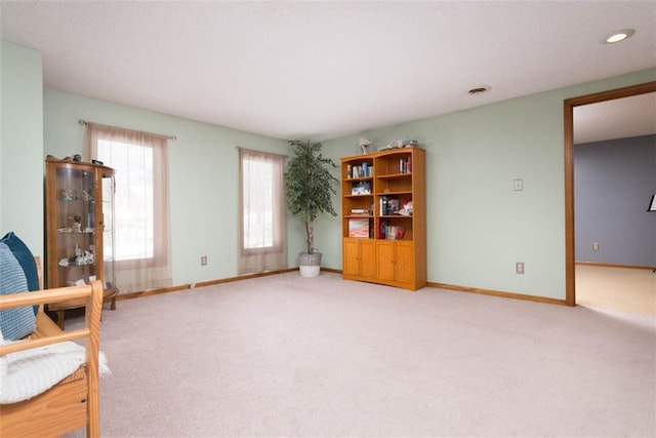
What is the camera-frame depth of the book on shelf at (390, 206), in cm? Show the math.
Edge pixels: (379, 205), (399, 205)
Actual span parallel to the image plane ~ 29.3 cm
Span in the image = 399 - 379 = 20 px
Focal length ~ 320 px
Depth = focal length * actual span / span in the image = 320 * 29.3 / 20 = 468.8 cm
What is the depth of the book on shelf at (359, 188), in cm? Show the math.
Edge pixels: (351, 188), (371, 188)
Actual span parallel to the image plane ~ 32.6 cm
Span in the image = 371 - 351 = 20 px
Depth = focal length * actual span / span in the image = 320 * 32.6 / 20 = 521.6 cm
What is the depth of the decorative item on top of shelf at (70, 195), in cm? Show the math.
Edge pixels: (60, 194), (79, 195)
Actual span parallel to the image plane ~ 18.8 cm
Span in the image = sqrt((79 - 60)**2 + (195 - 194)**2) = 19 px
Depth = focal length * actual span / span in the image = 320 * 18.8 / 19 = 316.6 cm
